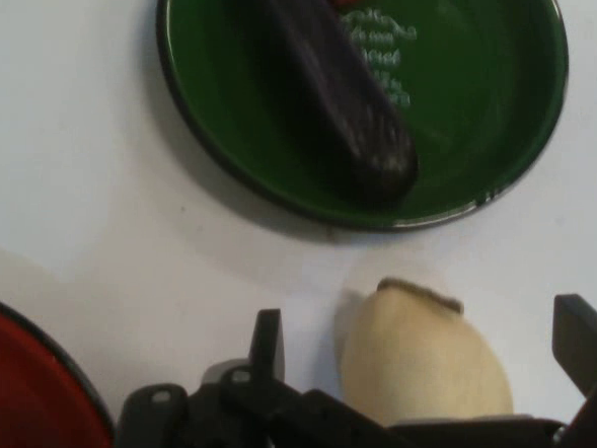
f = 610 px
Is the spot at x=57, y=48 nearer to the camera than the pear near x=424, y=355, or the other way round?
(a) the spot at x=57, y=48
(b) the pear near x=424, y=355
(b)
Is the eggplant near x=332, y=87 nearer to the camera than the spot at x=546, y=15, or the other way round?
(a) the eggplant near x=332, y=87
(b) the spot at x=546, y=15
(a)
Is the spot at x=470, y=409 nearer to the camera than the spot at x=298, y=171, or the other way round?
(a) the spot at x=470, y=409
(b) the spot at x=298, y=171
(a)
Quick one: depth of the green plate near x=484, y=127?
(a) 14 inches
(b) 65 inches
(c) 30 inches
(d) 141 inches
(a)
